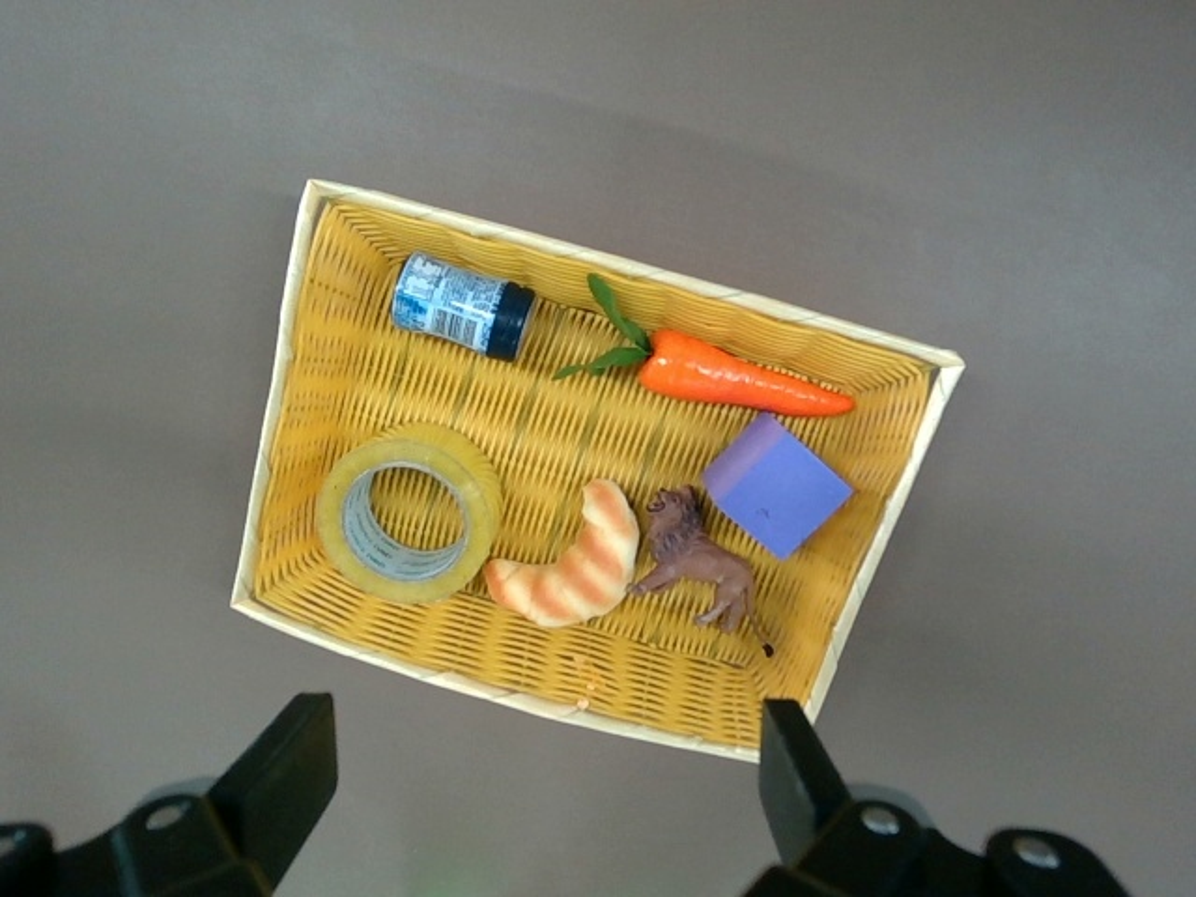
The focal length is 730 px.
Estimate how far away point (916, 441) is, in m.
0.43
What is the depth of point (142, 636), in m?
0.54
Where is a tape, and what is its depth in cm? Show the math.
Location: (404, 574)
Edge pixels: (330, 554), (497, 479)
Size in the image = √((497 - 330)² + (554 - 479)²) = 183 px
Physical size ≈ 11.7 cm
Depth = focal length × physical size / size in the image = 730 × 11.7 / 183 = 46.7 cm
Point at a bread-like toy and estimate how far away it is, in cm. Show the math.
Location: (574, 589)
Edge pixels: (516, 612), (635, 518)
Size in the image = √((635 - 516)² + (612 - 518)²) = 152 px
Physical size ≈ 10.6 cm
Depth = focal length × physical size / size in the image = 730 × 10.6 / 152 = 50.9 cm
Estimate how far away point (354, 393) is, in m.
0.49
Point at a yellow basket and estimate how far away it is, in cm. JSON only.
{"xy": [641, 673], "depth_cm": 50.5}
